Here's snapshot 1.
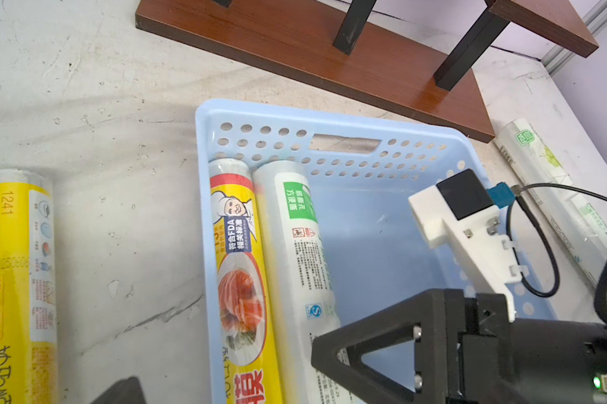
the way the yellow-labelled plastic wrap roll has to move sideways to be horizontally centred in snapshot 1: right.
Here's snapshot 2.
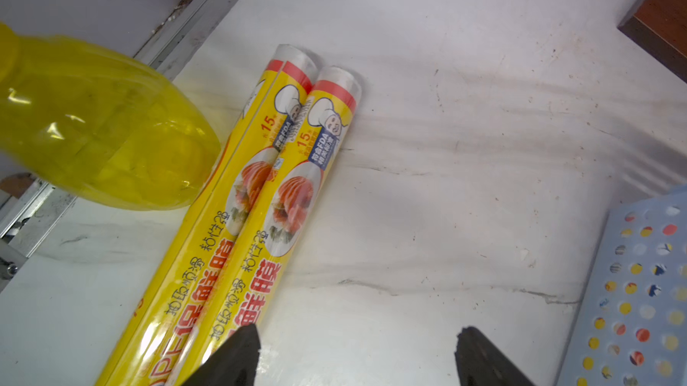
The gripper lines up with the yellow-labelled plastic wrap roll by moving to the left.
